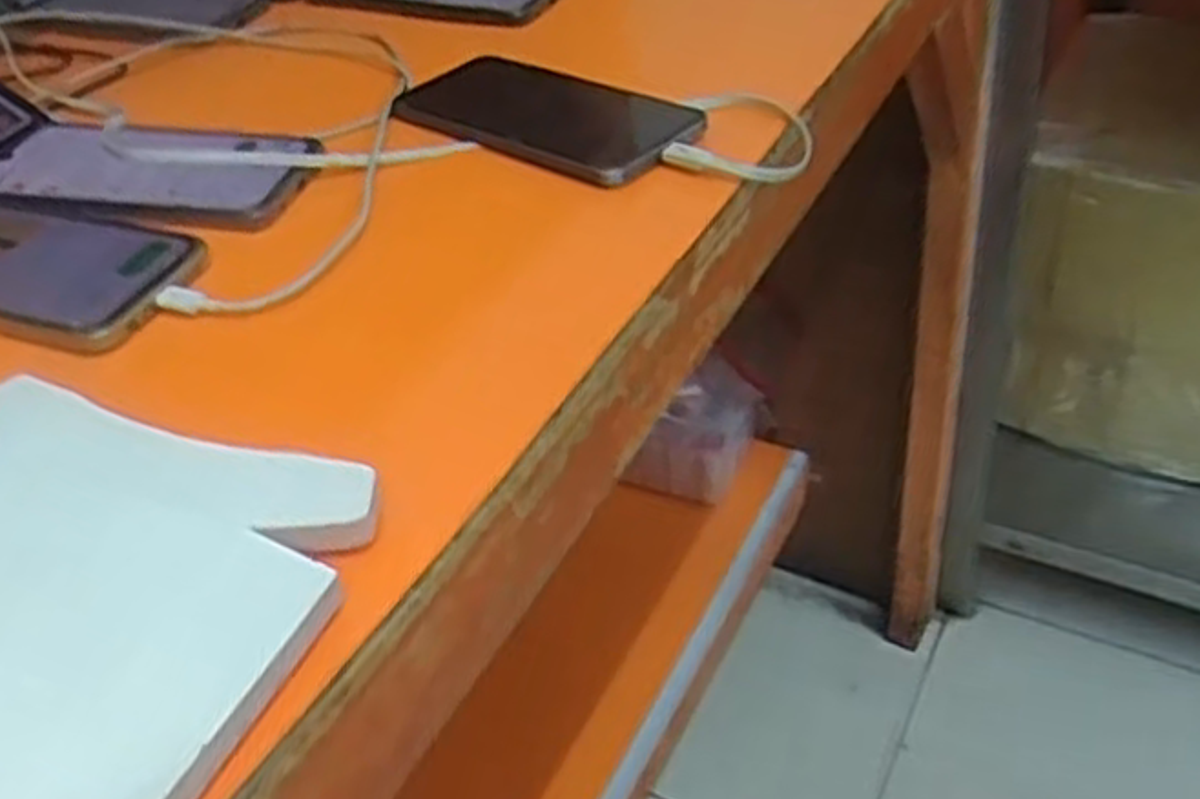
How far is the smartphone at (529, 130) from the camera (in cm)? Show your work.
Edges: (404, 91), (662, 156)
Real size parallel to the image plane ~ 13.8 cm
Apparent size = sqrt((662 - 404)**2 + (156 - 91)**2) = 266 px
Focal length ~ 1210 px
Distance = focal length * real size / apparent size = 1210 * 13.8 / 266 = 62.8 cm
